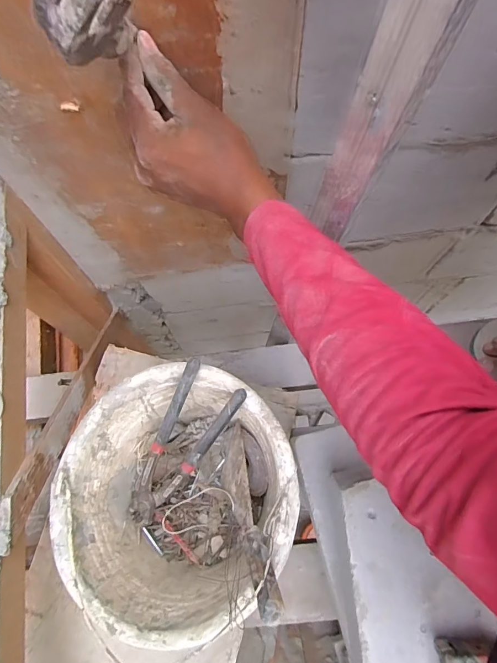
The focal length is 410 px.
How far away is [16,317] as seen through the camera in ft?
2.473

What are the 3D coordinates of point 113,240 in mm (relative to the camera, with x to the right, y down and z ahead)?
(-189, -121, 583)

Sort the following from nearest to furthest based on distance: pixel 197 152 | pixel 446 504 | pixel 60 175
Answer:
pixel 446 504, pixel 197 152, pixel 60 175

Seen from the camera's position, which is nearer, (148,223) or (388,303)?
(388,303)

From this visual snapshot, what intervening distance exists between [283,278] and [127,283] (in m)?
0.469

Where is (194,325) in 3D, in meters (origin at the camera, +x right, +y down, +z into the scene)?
(-0.130, -0.004, 0.974)

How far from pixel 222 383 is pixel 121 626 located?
240 mm

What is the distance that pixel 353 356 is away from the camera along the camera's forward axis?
26.5 centimetres

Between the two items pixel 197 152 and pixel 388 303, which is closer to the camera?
pixel 388 303

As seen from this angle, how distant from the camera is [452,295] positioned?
0.986m

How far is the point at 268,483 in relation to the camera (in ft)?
1.402

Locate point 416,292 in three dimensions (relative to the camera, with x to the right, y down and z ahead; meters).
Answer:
(0.385, -0.080, 0.949)

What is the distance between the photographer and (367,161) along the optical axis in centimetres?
29.8

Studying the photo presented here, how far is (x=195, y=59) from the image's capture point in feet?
1.197

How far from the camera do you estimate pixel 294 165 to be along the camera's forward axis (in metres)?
0.513

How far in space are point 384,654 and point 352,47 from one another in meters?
0.555

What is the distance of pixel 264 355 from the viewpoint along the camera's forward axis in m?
0.628

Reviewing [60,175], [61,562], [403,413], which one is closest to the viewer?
[403,413]

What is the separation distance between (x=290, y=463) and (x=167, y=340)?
2.397ft

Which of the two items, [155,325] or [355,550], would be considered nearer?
[355,550]

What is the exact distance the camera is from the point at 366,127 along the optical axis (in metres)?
0.279

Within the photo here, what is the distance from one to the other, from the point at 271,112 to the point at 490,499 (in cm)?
39.0
